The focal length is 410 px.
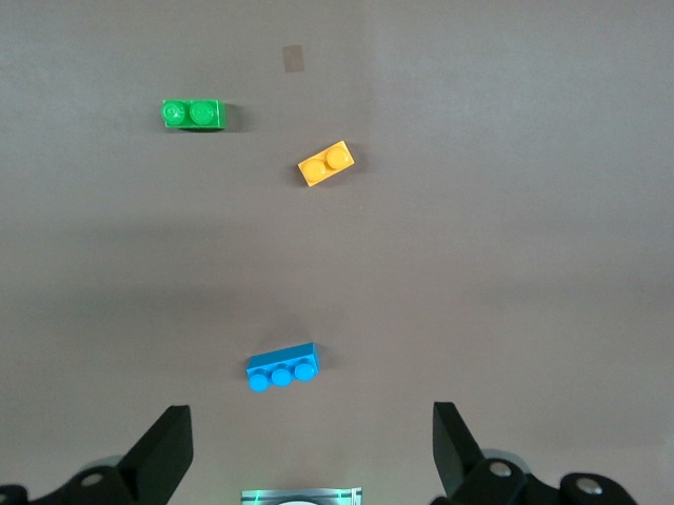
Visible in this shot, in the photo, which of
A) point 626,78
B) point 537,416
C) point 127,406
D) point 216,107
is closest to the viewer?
point 216,107

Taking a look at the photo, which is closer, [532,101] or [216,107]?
[216,107]

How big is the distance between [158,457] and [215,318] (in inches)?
18.38

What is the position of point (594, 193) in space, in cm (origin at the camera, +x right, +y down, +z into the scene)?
(35.1, -8.9, 55.9)

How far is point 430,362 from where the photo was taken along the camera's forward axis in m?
0.61

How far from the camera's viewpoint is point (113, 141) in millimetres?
505

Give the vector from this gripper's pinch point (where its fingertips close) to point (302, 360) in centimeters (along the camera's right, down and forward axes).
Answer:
(-4.1, 7.8, 39.1)

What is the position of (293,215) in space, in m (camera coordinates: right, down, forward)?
(-0.062, -0.056, 0.543)

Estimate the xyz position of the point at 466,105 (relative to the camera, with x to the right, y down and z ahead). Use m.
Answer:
(0.161, -0.194, 0.520)

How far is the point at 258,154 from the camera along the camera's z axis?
520mm

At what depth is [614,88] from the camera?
0.53m

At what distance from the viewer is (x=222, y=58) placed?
48.9cm

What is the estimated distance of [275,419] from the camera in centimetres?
62.2

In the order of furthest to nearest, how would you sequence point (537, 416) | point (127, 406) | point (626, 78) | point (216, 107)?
point (537, 416), point (127, 406), point (626, 78), point (216, 107)

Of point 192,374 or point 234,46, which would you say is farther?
point 192,374

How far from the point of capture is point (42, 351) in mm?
569

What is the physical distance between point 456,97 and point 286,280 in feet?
1.07

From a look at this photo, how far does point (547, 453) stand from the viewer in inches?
26.33

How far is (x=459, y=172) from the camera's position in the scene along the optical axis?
54.1 cm

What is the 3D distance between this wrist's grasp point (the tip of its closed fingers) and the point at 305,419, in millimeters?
499

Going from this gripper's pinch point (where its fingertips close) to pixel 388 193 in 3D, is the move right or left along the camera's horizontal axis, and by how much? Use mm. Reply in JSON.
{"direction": "right", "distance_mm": 74}

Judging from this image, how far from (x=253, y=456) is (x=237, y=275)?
298 mm

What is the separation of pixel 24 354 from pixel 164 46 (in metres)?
0.46

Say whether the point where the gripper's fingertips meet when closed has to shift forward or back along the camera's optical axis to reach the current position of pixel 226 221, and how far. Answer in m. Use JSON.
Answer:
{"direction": "forward", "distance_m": 0.375}

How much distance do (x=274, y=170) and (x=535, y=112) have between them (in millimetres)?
348

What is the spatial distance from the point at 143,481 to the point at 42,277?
548 millimetres

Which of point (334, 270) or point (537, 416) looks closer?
point (334, 270)
